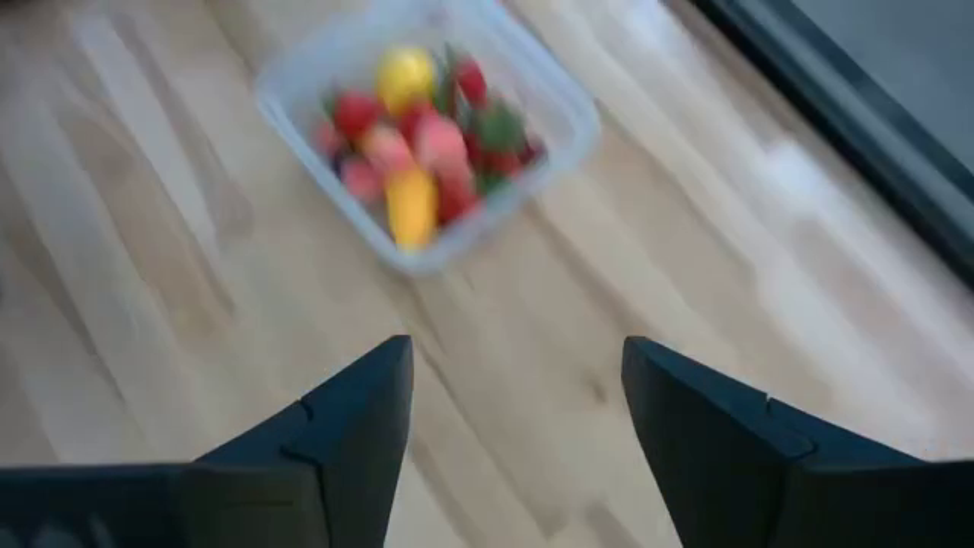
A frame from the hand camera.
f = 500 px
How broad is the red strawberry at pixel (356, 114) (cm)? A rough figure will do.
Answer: 3 cm
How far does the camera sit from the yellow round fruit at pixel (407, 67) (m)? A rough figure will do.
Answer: 0.35 m
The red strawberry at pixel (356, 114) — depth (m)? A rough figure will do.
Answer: 0.34 m
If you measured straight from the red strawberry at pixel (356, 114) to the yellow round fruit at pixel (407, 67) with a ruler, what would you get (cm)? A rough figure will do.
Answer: 5 cm
